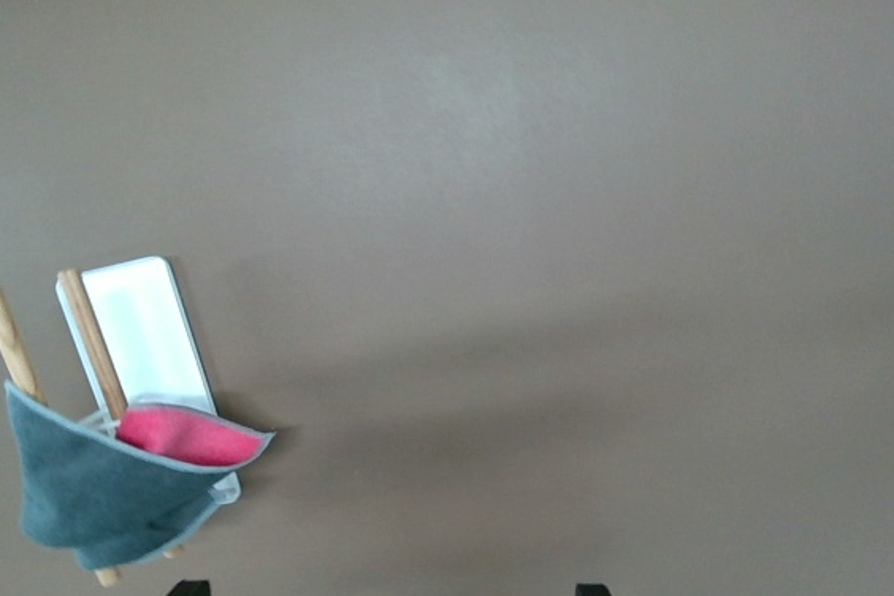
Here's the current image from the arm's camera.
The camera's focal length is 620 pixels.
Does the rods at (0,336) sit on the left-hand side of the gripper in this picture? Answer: yes
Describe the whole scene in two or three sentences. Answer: A plain grey-brown surface fills most of the view, with soft shadows across it. On the left, a blue-grey cloth with a pink area showing lies over wooden rods beside a white, rounded rectangular object. Two dark tips, probably the gripper's, show at the bottom edge.
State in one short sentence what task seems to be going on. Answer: A gripper seems to be working with a cloth draped over wooden rods, perhaps to hang it or take it off.
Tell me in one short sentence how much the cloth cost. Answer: I can't tell the cloth's price from a photo.
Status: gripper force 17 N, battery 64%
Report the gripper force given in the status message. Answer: 17 N
